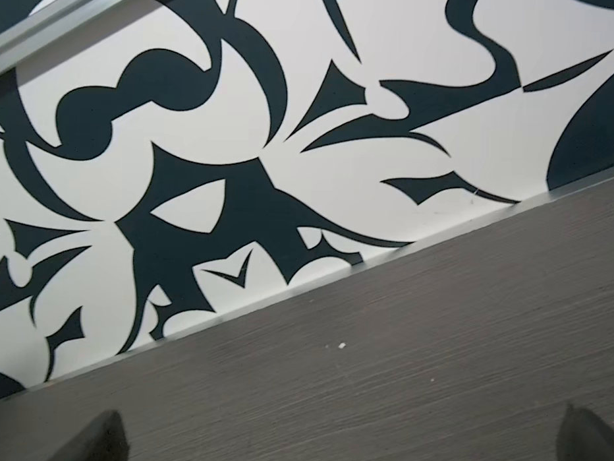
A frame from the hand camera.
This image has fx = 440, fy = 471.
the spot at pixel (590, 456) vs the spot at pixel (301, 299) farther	the spot at pixel (301, 299)
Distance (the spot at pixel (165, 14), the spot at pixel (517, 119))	17 inches
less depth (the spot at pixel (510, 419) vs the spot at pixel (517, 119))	the spot at pixel (510, 419)
